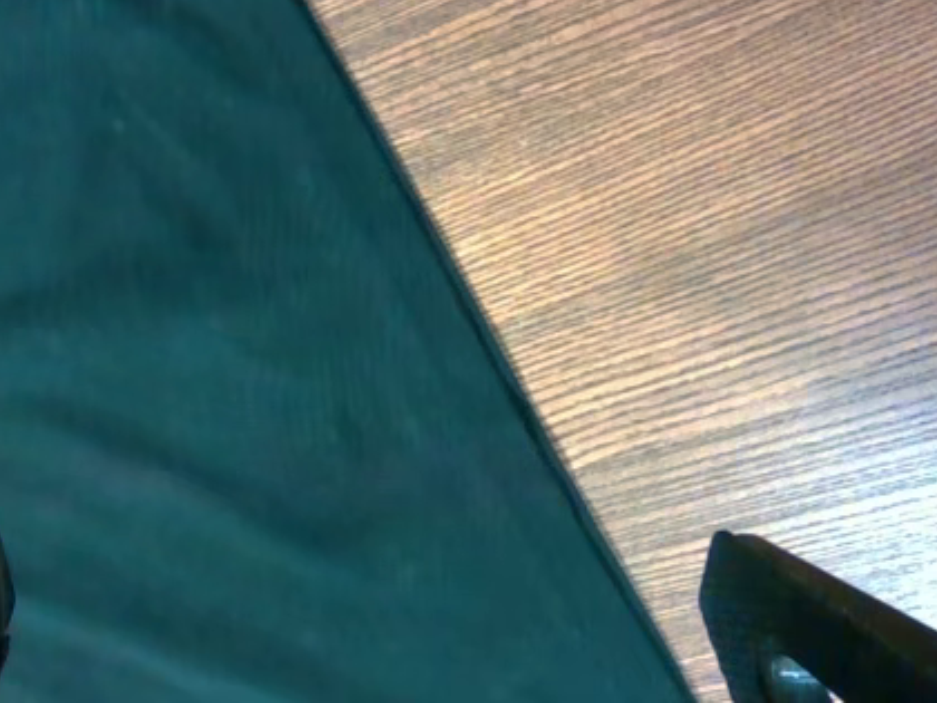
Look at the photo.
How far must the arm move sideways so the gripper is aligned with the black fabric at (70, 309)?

10.7 cm to the left.

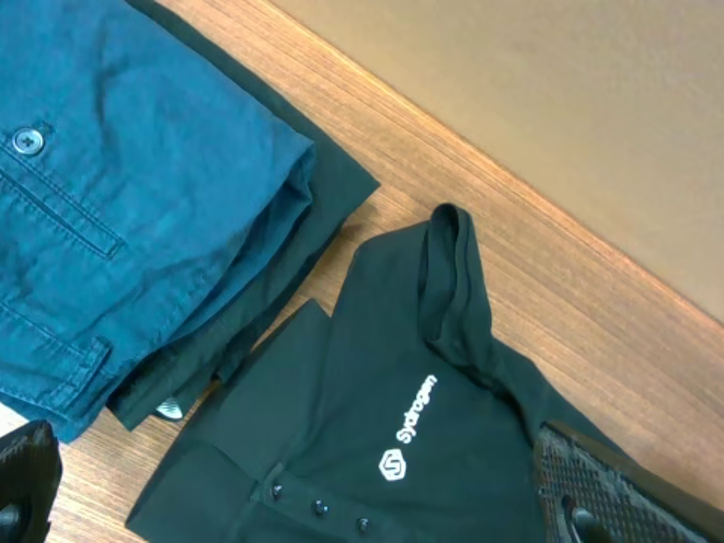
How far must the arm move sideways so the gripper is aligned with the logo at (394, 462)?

7.6 cm to the right.

